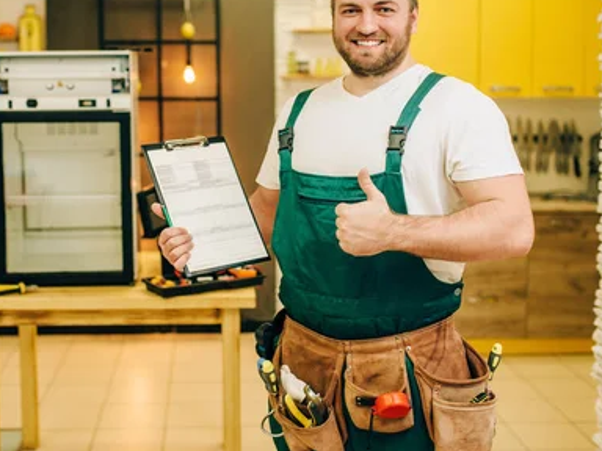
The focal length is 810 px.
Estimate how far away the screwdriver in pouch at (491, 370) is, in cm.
201.4
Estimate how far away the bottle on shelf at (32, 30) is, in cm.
545.7
